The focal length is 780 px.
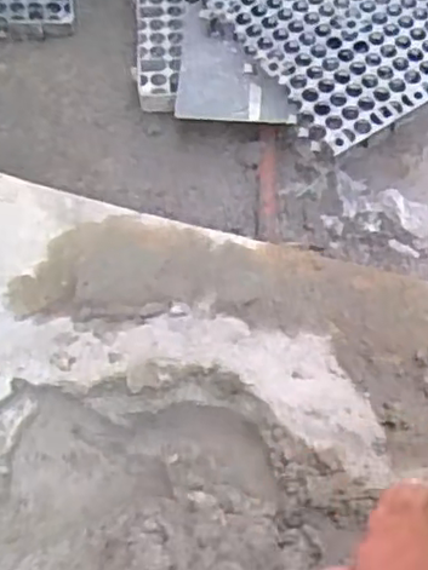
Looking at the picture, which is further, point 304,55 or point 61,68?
point 61,68

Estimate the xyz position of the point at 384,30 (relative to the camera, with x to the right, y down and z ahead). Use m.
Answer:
(0.208, -0.310, 0.926)

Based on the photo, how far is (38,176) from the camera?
0.979 m

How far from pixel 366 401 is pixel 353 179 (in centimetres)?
30.0

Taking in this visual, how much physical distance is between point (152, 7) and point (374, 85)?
1.081 feet

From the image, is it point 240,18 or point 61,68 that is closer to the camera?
point 240,18

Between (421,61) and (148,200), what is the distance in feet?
1.199

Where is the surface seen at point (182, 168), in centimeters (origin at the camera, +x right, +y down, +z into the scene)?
(-3.7, -14.4, 96.5)

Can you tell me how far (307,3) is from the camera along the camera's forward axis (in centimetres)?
95.0

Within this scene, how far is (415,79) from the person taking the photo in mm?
888

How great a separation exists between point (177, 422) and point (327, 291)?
0.680 ft

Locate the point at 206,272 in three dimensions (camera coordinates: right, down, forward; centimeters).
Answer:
(-0.6, -1.3, 83.9)

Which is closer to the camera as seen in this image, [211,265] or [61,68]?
[211,265]

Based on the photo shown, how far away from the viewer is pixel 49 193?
90.8cm

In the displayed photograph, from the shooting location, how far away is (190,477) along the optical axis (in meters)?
0.695

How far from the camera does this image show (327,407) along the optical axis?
72.4cm

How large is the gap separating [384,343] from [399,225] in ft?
0.559

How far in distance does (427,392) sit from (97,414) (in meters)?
0.319

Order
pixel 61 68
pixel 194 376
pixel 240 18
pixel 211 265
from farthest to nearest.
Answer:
pixel 61 68, pixel 240 18, pixel 211 265, pixel 194 376

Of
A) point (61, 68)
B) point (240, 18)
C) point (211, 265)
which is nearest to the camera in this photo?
point (211, 265)

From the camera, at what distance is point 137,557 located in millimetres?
632

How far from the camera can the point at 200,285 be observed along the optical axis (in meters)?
0.835

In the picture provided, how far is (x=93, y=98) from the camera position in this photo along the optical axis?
1029mm
